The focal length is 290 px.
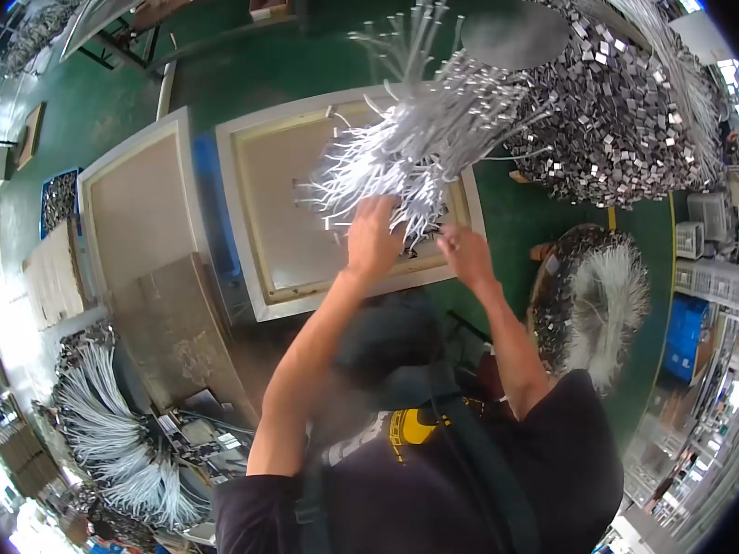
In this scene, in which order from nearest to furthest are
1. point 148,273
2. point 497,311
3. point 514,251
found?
point 497,311
point 148,273
point 514,251

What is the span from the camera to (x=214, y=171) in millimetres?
632

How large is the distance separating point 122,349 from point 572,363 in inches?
81.51

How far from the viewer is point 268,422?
0.309m

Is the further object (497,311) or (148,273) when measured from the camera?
(148,273)

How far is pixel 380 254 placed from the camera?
39.8cm

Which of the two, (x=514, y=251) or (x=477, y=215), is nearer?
(x=477, y=215)

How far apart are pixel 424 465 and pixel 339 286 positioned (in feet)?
0.861

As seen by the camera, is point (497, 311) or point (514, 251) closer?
point (497, 311)

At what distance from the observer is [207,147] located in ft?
2.018

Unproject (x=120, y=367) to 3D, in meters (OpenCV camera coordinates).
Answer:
(-0.823, 0.306, 0.637)

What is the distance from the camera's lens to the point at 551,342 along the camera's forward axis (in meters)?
1.253

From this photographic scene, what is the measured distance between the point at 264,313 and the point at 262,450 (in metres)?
0.466

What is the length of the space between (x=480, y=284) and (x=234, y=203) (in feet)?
1.974

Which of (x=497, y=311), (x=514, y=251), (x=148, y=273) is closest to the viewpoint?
(x=497, y=311)

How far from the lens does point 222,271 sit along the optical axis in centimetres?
70.5

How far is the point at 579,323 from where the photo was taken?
1.239 metres

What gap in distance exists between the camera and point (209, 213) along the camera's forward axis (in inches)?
26.14

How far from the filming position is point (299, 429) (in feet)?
0.959

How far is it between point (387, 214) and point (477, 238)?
0.159m

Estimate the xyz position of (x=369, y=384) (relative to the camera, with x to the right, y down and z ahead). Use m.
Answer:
(0.001, 0.141, 0.353)

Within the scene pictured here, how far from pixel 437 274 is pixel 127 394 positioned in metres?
1.110

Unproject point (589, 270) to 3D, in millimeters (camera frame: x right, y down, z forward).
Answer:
(1242, -30, 1252)
